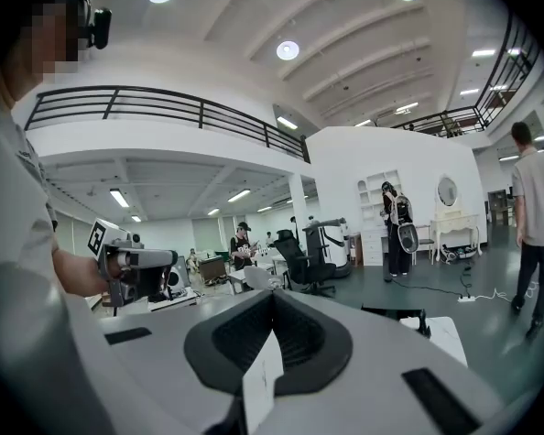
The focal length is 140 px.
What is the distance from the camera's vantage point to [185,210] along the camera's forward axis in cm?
514.0

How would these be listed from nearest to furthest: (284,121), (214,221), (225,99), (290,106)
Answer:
(225,99) → (290,106) → (284,121) → (214,221)

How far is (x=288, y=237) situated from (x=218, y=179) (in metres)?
2.096

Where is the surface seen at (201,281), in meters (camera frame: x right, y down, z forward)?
(-2.362, 2.134, 4.109)

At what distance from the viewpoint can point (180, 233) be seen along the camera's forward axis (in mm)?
5592

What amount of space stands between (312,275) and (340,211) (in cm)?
221.5

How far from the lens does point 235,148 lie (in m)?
2.226

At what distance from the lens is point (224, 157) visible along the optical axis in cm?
209.5

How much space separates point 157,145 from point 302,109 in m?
5.060

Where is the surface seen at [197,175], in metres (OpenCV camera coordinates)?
(-1.677, -0.957, 2.856)

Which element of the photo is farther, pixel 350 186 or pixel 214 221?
pixel 214 221

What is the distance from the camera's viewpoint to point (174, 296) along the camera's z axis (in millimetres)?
1337

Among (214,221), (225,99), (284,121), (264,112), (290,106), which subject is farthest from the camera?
(214,221)

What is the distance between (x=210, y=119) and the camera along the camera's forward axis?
7.468 ft

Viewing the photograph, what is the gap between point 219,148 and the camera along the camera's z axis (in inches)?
79.89

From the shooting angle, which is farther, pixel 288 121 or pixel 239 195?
pixel 288 121

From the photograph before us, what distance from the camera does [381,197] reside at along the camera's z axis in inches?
98.17

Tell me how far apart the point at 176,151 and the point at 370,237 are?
360.8 centimetres

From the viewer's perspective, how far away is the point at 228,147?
2133 mm

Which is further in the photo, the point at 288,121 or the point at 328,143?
the point at 288,121

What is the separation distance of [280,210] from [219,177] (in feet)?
14.125

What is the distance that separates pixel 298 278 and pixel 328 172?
2.896 m

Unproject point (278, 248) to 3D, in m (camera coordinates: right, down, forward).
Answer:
(0.094, 0.429, 1.872)
